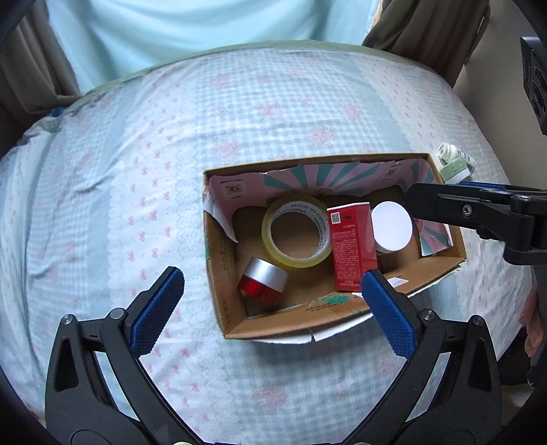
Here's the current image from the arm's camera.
1. What is the depth value of the point at (431, 282), in centimeters? Return JSON.
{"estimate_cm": 17.9}
2. Judge whether the point at (226, 292) lies more than 9 centimeters away from the camera. Return JSON.
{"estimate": true}
3. distance camera the point at (297, 286)
Report lengths in centimeters. Return JSON.
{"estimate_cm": 26.4}
4. If I'm looking through this camera, how far away is the point at (177, 195), in centimeters? Return JSON.
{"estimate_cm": 30.4}
5. How far away from the viewer does the point at (227, 375) sit, in centimeters? Return JSON.
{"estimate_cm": 21.4}
6. I want to know how far the point at (179, 320) is from the camera. Report lengths in centimeters. Return JSON.
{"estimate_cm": 23.9}
7. Find the distance between the point at (273, 355) and the point at (227, 375). Report lengths in centimeters. Return JSON.
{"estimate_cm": 7.2}
